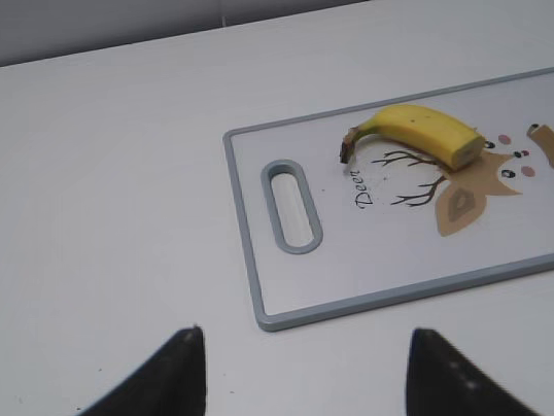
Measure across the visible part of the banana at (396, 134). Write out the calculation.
True size: about 11.9 cm
Opposite edges: (348, 132), (484, 140)
Size in pixels = sqrt((484 - 348)^2 + (140 - 132)^2) = 136 px
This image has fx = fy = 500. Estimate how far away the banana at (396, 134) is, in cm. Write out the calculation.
Depth = focal length * true size / size in pixels = 500 * 11.9 / 136 = 43.8 cm
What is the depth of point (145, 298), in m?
0.399
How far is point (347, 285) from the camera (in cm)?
38.7
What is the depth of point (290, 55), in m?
0.599
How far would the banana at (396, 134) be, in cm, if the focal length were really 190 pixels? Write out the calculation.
Depth = focal length * true size / size in pixels = 190 * 11.9 / 136 = 16.6 cm
